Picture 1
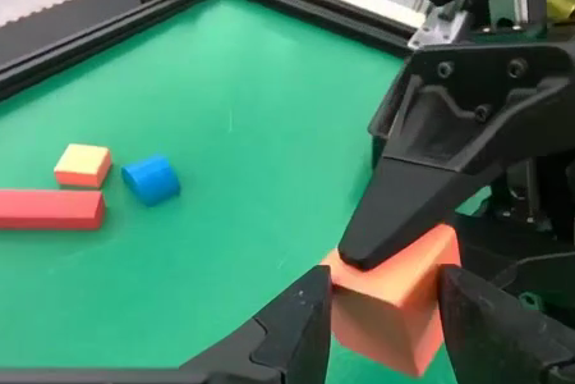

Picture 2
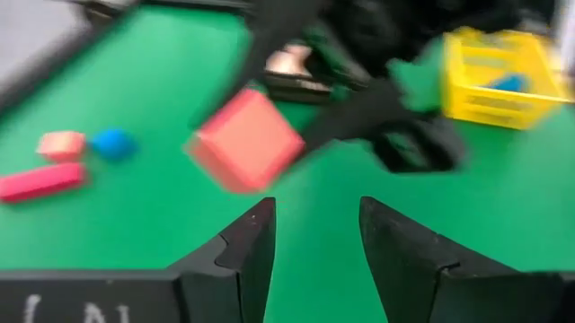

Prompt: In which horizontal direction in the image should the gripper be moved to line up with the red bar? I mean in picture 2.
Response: left

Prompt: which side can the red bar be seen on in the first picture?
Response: left

